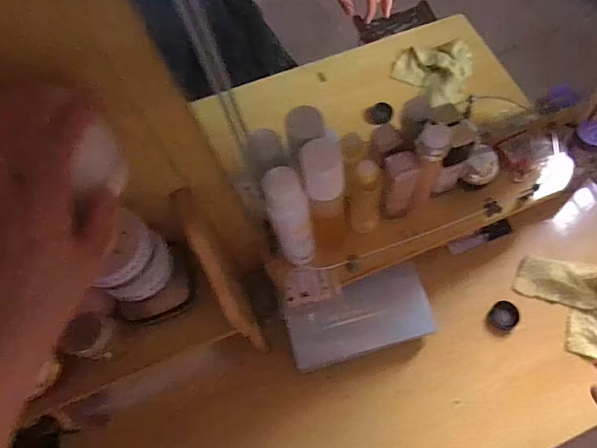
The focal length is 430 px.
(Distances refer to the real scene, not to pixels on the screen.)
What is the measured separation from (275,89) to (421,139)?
1.386 ft

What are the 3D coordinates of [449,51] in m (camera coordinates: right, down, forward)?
(0.282, -0.322, 0.787)

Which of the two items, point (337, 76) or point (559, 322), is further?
point (337, 76)

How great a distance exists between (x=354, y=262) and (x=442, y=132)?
18.7 cm

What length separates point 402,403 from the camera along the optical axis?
565 mm

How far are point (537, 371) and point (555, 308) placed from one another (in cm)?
9.7

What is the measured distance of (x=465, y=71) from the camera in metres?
0.768

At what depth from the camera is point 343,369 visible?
1.935 feet

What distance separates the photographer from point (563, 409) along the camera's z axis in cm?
52.2

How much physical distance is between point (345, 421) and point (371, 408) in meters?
0.038

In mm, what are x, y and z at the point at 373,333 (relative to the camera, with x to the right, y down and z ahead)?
(104, 149, 586)

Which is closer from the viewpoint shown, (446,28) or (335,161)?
(335,161)

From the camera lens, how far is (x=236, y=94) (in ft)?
2.560

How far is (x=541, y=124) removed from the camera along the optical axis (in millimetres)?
573

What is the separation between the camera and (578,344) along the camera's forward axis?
1.832 ft

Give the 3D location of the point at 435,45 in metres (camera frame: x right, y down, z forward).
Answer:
(0.258, -0.336, 0.797)

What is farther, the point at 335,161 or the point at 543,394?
the point at 543,394

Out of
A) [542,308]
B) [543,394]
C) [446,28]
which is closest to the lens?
[543,394]

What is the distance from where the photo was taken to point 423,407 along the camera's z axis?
55.6 centimetres

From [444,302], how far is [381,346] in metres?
0.110

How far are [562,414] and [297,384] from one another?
34.0 cm

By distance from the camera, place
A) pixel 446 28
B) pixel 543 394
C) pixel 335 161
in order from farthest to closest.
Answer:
1. pixel 446 28
2. pixel 543 394
3. pixel 335 161

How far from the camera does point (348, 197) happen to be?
0.521 meters
